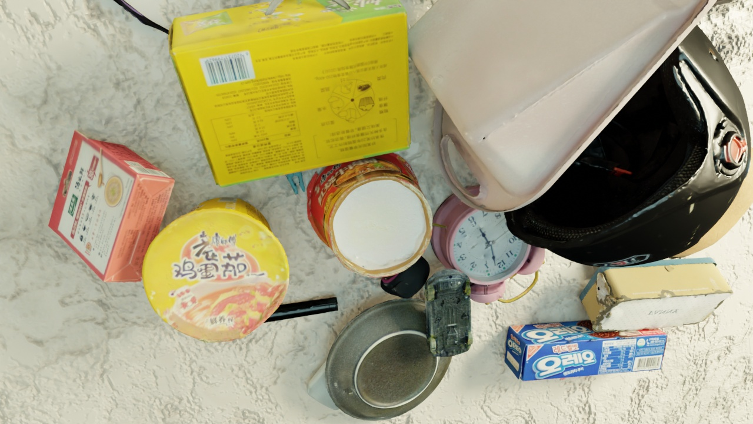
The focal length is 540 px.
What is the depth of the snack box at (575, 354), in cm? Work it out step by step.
Opposite edges: (504, 354), (665, 342)
Real span ~ 21.6 cm
Span in pixels = sqrt((665 - 504)**2 + (354 - 342)**2) = 161 px
Distance from the camera = focal length * real span / span in pixels = 540 * 21.6 / 161 = 72.4 cm
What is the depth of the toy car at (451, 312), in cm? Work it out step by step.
Opposite edges: (446, 269), (449, 356)
Real span ~ 10.4 cm
Span in pixels = sqrt((449 - 446)**2 + (356 - 269)**2) = 87 px
Distance from the camera = focal length * real span / span in pixels = 540 * 10.4 / 87 = 64.6 cm
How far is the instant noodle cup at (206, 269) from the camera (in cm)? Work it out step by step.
Opposite edges: (141, 269), (289, 269)
Real span ~ 15.7 cm
Span in pixels = 289 - 141 = 148 px
Distance from the camera = focal length * real span / span in pixels = 540 * 15.7 / 148 = 57.3 cm
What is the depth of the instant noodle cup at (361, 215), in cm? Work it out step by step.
Opposite edges: (307, 215), (431, 215)
Real span ~ 13.7 cm
Span in pixels = 431 - 307 = 124 px
Distance from the camera = focal length * real span / span in pixels = 540 * 13.7 / 124 = 59.7 cm
